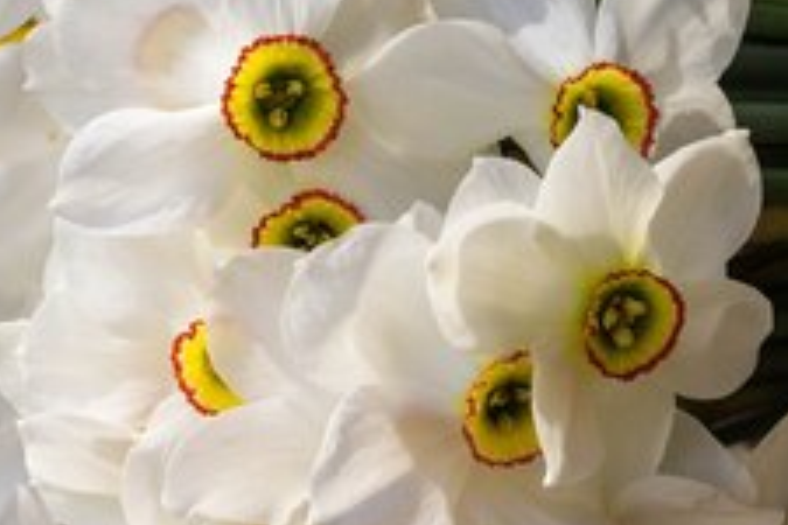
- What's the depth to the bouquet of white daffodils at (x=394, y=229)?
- 64.0 cm
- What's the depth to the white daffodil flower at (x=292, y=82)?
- 65.8 cm
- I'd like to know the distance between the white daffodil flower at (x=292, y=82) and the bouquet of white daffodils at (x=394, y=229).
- 2.9 cm
